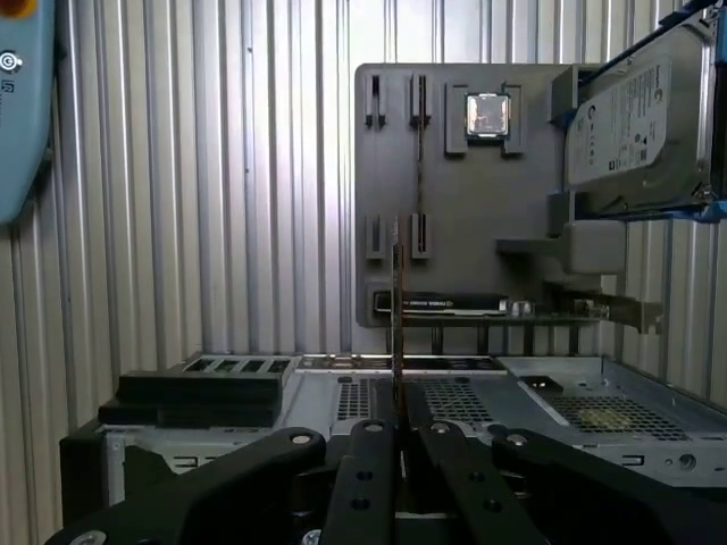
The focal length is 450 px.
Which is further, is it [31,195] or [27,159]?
[31,195]

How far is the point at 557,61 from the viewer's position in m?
0.367

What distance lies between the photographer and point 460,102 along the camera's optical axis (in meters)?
0.353

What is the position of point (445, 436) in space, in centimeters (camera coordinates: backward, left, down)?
(-11.5, -2.1, 4.1)

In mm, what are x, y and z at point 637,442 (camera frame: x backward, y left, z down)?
(-217, -134, 81)

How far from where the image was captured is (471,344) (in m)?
0.384

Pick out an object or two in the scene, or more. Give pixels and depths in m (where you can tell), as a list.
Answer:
- slatted tabletop [226, 172]: 0.372 m
- gray parts holder [454, 227]: 0.368 m
- ram [398, 298]

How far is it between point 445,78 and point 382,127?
0.064m

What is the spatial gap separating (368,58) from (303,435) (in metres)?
0.334

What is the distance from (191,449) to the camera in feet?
0.696

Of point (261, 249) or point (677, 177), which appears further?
point (261, 249)

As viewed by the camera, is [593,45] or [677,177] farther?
[593,45]

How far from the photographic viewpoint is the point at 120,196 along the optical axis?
37.1cm

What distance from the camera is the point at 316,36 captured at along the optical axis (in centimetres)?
36.4

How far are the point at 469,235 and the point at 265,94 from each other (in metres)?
0.204

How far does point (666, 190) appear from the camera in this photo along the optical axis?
24.9 cm

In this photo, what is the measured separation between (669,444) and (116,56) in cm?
46.3

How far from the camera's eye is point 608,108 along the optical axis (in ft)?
0.984
